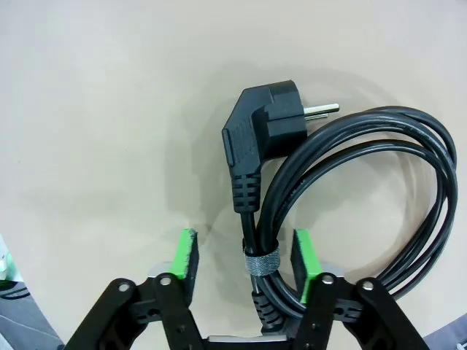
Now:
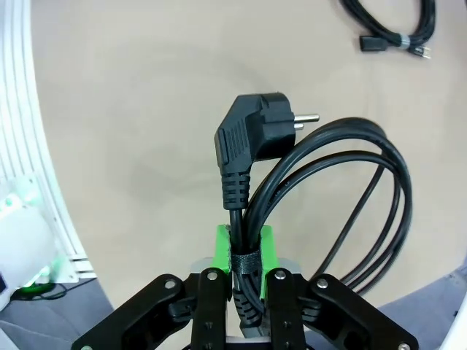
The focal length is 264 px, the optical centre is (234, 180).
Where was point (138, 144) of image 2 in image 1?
[62, 79]
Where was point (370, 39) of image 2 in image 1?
out of view
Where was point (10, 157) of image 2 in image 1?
out of view
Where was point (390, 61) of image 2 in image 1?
out of view
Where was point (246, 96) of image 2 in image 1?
moved
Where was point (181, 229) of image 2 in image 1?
[125, 227]
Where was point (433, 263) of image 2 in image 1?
out of view
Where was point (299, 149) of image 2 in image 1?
moved
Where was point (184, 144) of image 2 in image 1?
[131, 75]
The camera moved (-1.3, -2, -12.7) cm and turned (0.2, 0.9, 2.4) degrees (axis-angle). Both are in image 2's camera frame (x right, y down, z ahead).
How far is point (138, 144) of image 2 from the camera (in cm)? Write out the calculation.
Same point in image 1: (62, 79)
Lens distortion: too large to triangulate
Depth by eye ≈ 25.5 cm
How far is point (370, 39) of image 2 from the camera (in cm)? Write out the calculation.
Same point in image 1: out of view, so can't triangulate
Depth by eye ≈ 22.3 cm
